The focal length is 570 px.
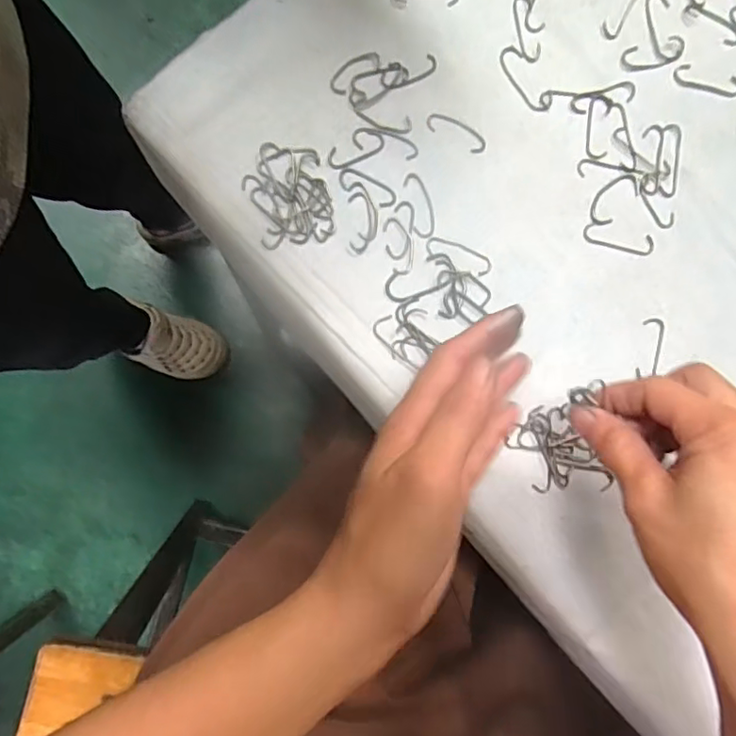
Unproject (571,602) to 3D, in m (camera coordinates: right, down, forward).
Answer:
(0.112, 0.129, 0.315)

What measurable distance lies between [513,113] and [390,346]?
154mm

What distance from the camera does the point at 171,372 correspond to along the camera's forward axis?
1.029 meters

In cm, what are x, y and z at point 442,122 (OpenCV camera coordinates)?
(4.2, -14.0, 32.4)

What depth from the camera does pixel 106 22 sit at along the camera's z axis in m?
1.155

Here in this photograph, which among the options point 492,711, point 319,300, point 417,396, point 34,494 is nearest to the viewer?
point 417,396

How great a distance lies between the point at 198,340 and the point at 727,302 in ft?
2.806

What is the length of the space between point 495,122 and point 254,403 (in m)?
0.828

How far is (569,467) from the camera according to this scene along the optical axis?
1.044 ft

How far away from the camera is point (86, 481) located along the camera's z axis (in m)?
1.041

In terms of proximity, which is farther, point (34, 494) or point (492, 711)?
point (34, 494)

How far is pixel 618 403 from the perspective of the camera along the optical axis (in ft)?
0.850

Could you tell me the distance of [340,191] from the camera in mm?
315

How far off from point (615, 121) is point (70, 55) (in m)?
0.580

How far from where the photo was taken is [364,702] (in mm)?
347

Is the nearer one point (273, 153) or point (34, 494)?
point (273, 153)

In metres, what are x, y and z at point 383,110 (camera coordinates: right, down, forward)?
(0.009, -0.144, 0.320)

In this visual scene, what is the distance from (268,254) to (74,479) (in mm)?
904

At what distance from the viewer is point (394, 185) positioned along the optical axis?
31.9 centimetres

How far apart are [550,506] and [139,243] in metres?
1.000

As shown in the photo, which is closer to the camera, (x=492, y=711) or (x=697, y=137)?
(x=697, y=137)

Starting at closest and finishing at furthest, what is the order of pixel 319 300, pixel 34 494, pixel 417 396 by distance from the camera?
pixel 417 396 → pixel 319 300 → pixel 34 494

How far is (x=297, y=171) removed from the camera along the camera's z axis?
31.2cm
